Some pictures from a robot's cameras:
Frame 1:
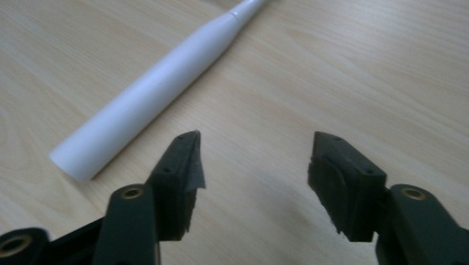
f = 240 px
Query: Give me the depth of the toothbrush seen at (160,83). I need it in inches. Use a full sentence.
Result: The distance from the camera to the toothbrush seen at (160,83) comes out to 6.0 inches.
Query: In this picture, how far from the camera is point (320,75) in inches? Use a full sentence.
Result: Looking through the camera, point (320,75) is about 6.7 inches away.
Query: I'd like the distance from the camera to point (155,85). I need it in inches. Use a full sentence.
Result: Seen from the camera, point (155,85) lies at a depth of 6.0 inches.
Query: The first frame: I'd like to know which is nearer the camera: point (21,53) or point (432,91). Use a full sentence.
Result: Weighing point (21,53) against point (432,91) for camera distance, the nearer is point (432,91).
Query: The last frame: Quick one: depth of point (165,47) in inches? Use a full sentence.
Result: From the lens, point (165,47) is about 7.6 inches away.
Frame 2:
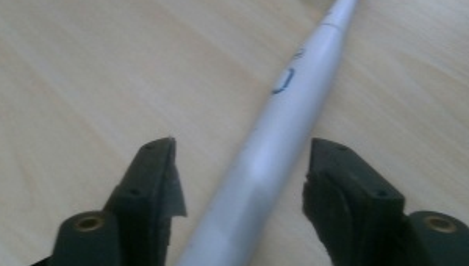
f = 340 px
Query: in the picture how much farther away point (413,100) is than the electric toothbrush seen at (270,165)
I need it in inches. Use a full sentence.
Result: The front-to-back separation from the electric toothbrush seen at (270,165) back to point (413,100) is 1.4 inches.
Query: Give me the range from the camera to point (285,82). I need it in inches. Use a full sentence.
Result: In this image, the depth of point (285,82) is roughly 6.7 inches.
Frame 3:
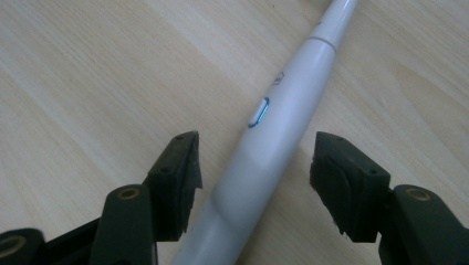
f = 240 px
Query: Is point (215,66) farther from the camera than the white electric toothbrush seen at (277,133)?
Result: Yes.
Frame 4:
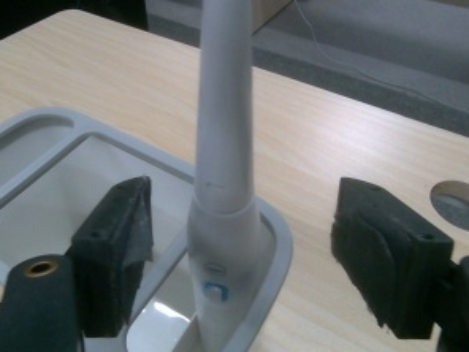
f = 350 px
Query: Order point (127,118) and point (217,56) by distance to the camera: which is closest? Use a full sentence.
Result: Of point (127,118) and point (217,56), the camera is closer to point (217,56).
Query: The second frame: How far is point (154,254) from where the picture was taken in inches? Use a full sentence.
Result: From the lens, point (154,254) is about 2.8 inches away.
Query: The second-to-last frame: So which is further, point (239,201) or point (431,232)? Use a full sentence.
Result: Between point (239,201) and point (431,232), the object deeper in the scene is point (239,201).
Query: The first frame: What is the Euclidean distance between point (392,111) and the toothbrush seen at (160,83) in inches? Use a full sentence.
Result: The Euclidean distance from point (392,111) to the toothbrush seen at (160,83) measures 5.9 inches.
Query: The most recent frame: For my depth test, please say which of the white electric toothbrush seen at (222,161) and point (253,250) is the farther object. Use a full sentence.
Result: For the white electric toothbrush seen at (222,161) versus point (253,250), the deeper object is point (253,250).
